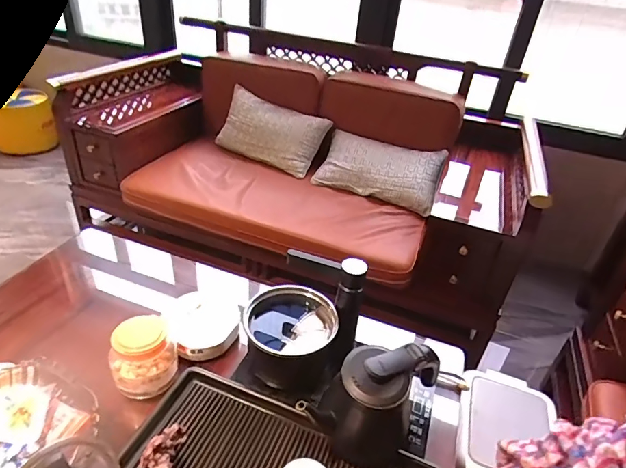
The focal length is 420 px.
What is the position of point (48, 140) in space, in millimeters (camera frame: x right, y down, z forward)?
(-1513, -536, 2412)

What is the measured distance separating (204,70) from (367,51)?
68.9 cm

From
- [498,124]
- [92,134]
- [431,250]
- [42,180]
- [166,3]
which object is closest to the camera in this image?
[431,250]

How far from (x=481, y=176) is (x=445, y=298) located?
2.167 feet

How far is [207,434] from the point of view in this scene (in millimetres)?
710

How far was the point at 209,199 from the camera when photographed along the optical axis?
5.191 feet

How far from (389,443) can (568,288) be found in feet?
4.671

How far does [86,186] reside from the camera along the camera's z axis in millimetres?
1647

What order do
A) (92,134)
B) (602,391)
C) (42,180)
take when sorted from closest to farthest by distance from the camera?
(602,391) → (92,134) → (42,180)

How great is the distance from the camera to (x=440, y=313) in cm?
135.9

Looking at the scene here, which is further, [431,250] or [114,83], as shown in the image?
[114,83]

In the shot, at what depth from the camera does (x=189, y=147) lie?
5.765ft

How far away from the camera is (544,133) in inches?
66.23

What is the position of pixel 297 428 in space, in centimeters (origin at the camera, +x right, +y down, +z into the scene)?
(-2.7, 33.4, 72.2)

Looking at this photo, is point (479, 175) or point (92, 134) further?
point (479, 175)

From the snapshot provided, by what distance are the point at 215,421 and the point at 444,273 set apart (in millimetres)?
836

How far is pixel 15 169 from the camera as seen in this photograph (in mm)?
2381

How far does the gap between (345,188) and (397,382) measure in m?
1.082

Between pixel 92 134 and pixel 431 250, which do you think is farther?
pixel 92 134

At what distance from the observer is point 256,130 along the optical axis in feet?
5.477

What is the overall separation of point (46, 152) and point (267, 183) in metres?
1.620

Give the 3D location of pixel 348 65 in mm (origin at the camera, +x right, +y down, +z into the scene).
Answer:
(145, -689, 1716)

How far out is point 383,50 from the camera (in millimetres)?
1641
